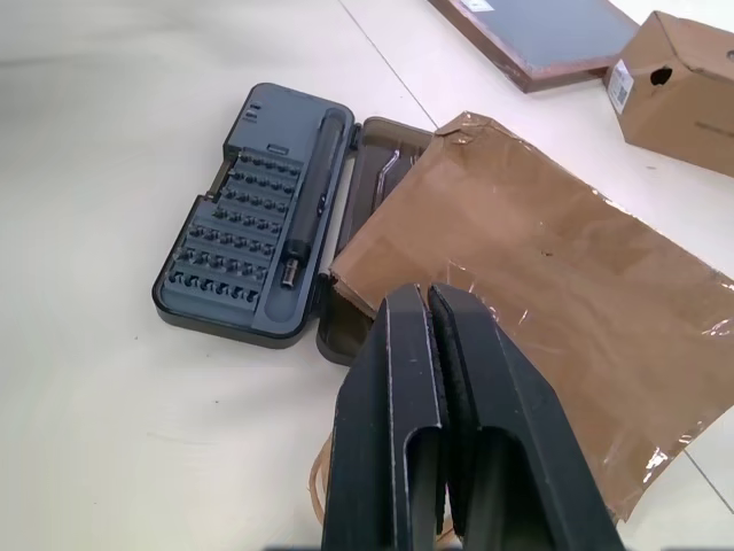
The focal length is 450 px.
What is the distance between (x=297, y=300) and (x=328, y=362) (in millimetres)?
36

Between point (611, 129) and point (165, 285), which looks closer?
point (165, 285)

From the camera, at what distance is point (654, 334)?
23.0 centimetres

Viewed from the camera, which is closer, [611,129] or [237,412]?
[237,412]

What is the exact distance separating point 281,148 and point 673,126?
393 mm

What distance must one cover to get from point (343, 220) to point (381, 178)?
54 mm

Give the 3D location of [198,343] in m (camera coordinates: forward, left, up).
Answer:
(0.226, 0.083, -0.034)

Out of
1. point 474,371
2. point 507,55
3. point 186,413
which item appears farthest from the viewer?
point 507,55

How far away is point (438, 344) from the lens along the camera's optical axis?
0.246 ft

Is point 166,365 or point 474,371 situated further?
point 166,365

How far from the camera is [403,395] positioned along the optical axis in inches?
2.44

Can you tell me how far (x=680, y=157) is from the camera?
0.467m

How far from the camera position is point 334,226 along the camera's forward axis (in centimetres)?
28.8

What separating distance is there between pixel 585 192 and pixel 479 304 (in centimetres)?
19.7

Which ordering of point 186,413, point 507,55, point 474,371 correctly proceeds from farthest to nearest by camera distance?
point 507,55 → point 186,413 → point 474,371

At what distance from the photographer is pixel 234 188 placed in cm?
27.2

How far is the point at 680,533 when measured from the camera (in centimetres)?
22.8

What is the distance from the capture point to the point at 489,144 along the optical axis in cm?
25.3

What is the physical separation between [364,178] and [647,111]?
1.033 feet

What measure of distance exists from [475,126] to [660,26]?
349mm

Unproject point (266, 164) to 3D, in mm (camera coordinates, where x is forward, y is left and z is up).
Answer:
(290, 62, 71)

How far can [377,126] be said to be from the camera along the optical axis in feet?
1.149

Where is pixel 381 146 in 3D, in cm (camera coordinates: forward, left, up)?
(34.1, -1.3, 9.7)
